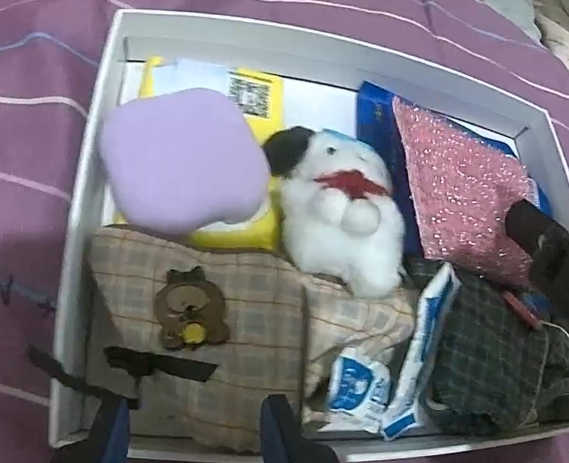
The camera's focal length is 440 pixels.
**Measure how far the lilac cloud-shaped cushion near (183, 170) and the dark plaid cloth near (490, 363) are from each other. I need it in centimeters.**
14.3

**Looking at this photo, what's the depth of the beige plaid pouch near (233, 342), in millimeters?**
137

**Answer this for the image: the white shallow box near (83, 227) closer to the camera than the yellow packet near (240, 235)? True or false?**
true

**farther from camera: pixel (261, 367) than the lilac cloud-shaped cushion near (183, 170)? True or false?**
false

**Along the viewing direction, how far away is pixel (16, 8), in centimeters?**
20.0

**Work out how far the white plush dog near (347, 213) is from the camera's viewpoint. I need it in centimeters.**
15.2

